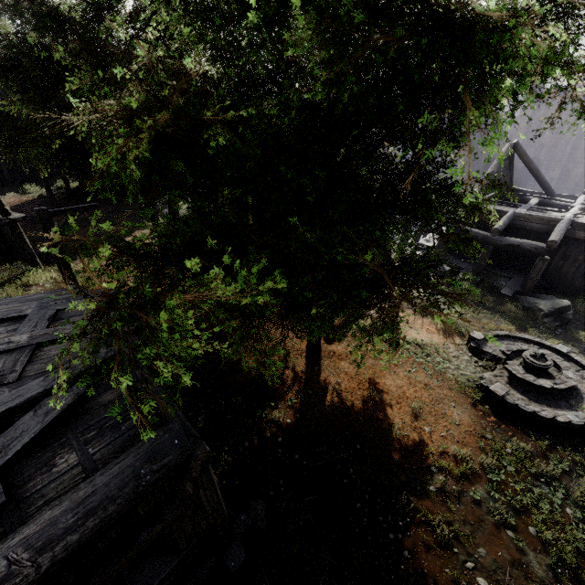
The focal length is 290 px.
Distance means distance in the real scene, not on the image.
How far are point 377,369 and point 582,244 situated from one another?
41.8ft

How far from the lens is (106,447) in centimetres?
399

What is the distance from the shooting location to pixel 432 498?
6.57 m

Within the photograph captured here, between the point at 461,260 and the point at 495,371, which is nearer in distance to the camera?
the point at 495,371

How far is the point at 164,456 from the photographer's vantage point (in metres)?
3.64

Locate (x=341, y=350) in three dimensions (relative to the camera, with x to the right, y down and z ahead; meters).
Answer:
(1.79, 2.12, 10.68)

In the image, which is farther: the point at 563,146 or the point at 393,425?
the point at 563,146

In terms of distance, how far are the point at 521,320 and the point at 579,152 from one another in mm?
34852

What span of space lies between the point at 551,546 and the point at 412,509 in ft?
8.80

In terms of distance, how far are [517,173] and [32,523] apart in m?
50.9

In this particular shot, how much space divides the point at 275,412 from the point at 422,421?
4.16 metres

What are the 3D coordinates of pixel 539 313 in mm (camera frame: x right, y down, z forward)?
(10996, 955, 13008)

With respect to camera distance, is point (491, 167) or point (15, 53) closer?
point (15, 53)

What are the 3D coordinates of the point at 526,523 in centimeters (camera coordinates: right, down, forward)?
(497, 492, 623)

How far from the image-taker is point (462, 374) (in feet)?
32.5

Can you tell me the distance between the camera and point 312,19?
3.19 m

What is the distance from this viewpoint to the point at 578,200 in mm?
18578

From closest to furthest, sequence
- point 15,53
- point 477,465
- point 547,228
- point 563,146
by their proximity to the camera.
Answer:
1. point 477,465
2. point 15,53
3. point 547,228
4. point 563,146

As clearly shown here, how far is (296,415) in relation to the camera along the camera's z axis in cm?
828

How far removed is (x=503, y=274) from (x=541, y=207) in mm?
4899

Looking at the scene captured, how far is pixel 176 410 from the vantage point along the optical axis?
173 inches

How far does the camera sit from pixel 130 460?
3.48 m

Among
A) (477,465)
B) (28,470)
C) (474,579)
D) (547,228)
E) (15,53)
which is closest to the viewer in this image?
(28,470)
